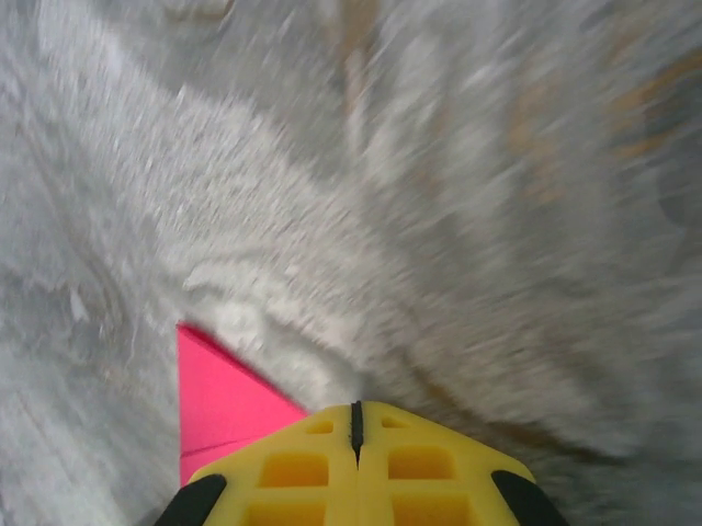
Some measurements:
1. depth of point (x=42, y=274) relative to the paper at (x=219, y=400), how much more
[cm]
It's 10.1 cm farther away.
2. Give the depth of point (x=157, y=506) relative to the camera. [cm]
The depth is 19.7 cm.
3. Which object has the greater depth, point (x=317, y=367) or point (x=169, y=449)?
The more distant is point (x=169, y=449).
4. Tell me whether point (x=396, y=462) is closer to the camera than point (x=241, y=26). Return a boolean.
true
5. Quick one: depth of point (x=87, y=41)? [cm]
It's about 14.3 cm away.
